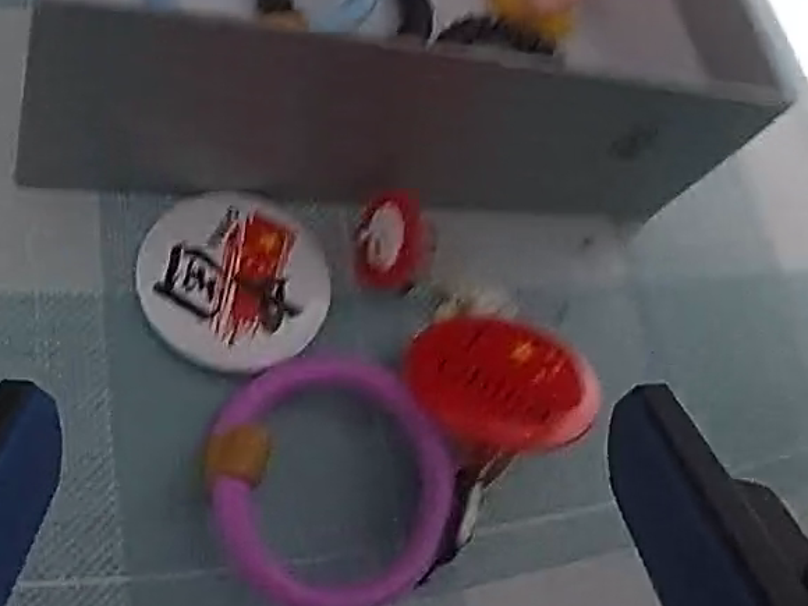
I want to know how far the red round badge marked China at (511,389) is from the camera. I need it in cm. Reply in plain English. Measured from the camera, the red round badge marked China at (511,389) is 16.8 cm away.
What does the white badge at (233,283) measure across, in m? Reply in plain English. The white badge at (233,283) is approximately 0.042 m in width.
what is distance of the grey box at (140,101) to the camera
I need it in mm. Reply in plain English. The depth of the grey box at (140,101) is 156 mm.
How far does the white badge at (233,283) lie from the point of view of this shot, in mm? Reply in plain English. From the lens, the white badge at (233,283) is about 180 mm away.
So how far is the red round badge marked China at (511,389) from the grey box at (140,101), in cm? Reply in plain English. The estimated distance from the grey box at (140,101) to the red round badge marked China at (511,389) is 9.3 cm.
